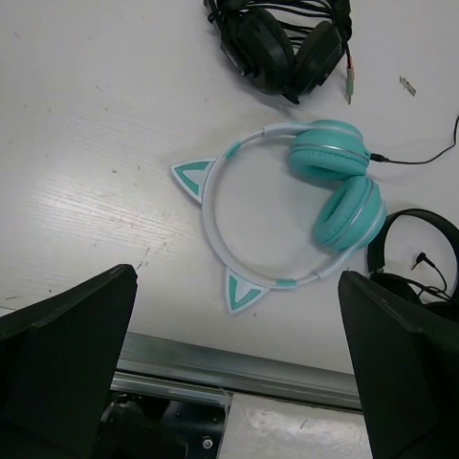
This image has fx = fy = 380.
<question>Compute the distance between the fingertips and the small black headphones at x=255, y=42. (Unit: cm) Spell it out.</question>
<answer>thirty-two centimetres</answer>
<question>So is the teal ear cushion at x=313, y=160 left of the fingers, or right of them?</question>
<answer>right</answer>
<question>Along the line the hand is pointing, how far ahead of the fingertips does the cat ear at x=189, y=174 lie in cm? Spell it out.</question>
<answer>twenty-two centimetres</answer>
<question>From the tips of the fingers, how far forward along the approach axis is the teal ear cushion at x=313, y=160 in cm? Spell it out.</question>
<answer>twenty-three centimetres</answer>
